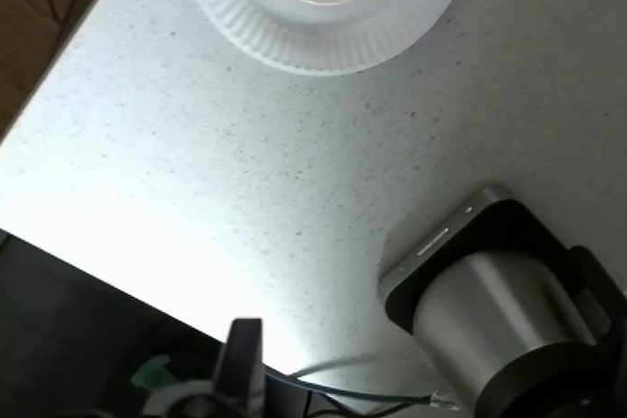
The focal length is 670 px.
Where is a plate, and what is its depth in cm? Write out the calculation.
Position in the image: (312, 38)
Opposite edges: (203, 10), (443, 10)
Apparent size = 443 - 203 = 240 px
Actual size ~ 18.9 cm
Distance from the camera = focal length * actual size / apparent size = 670 * 18.9 / 240 = 52.8 cm
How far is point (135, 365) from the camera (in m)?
1.134
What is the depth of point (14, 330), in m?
1.093
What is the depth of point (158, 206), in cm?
59.7
